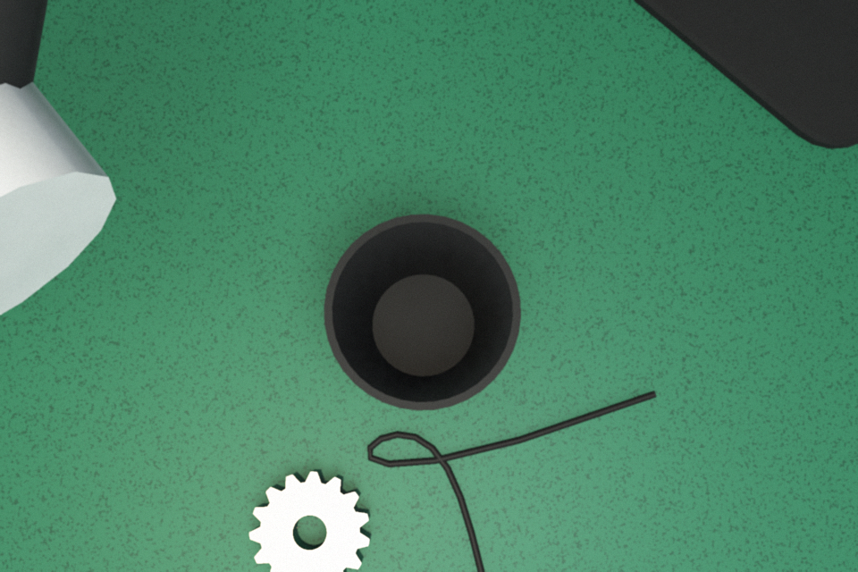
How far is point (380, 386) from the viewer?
1.212ft

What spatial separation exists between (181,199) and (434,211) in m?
0.113

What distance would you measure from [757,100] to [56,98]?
0.314 meters

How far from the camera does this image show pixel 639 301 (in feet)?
1.441

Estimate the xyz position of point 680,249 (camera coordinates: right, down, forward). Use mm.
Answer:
(111, -16, 442)

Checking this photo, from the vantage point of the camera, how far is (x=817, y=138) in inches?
17.26

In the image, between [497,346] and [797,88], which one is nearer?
[497,346]

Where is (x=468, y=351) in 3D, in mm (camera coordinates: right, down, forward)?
(17, 28, 428)

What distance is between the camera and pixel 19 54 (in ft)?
0.596

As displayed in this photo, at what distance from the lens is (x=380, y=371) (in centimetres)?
39.9

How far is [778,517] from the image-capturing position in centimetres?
42.9

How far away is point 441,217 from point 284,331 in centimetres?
10.8

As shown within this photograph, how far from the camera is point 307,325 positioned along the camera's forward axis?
1.437 ft

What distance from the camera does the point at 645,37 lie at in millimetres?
452

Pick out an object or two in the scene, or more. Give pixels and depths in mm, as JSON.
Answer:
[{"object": "cup", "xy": [422, 312], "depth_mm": 435}]

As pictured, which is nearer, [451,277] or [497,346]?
[497,346]

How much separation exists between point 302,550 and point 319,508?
0.019 meters
